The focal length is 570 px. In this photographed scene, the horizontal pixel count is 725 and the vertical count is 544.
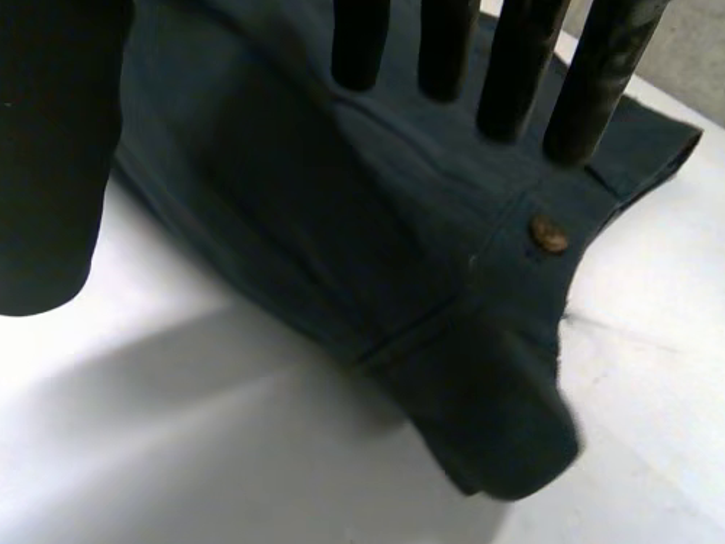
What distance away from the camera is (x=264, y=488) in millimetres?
136

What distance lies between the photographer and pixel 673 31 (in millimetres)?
608

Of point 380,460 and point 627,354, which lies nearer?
point 380,460

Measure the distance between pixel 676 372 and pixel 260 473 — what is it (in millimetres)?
179

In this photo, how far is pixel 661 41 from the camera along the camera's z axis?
0.617 meters

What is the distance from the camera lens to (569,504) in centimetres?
16.6

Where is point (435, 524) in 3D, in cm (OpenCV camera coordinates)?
(1.8, 6.3, 14.5)

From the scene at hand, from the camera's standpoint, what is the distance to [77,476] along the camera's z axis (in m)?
0.123

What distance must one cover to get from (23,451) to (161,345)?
4.1cm

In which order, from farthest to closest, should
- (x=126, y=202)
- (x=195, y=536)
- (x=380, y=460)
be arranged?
(x=126, y=202), (x=380, y=460), (x=195, y=536)

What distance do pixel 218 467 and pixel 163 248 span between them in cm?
7.4

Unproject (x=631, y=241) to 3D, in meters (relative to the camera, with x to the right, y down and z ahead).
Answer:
(0.142, -0.016, 0.304)

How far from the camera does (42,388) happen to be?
0.133m

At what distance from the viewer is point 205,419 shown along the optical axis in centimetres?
14.2

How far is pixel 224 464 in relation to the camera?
0.446 ft

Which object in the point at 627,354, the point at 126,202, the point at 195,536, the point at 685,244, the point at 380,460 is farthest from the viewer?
the point at 685,244

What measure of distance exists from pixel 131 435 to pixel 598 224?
9.45 inches

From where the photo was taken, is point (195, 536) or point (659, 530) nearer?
point (195, 536)

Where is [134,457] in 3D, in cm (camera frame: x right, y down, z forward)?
(-5.2, 4.2, 13.0)

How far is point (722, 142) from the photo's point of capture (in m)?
0.552

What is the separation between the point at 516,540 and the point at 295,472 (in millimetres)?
61

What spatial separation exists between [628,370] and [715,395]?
1.64 inches
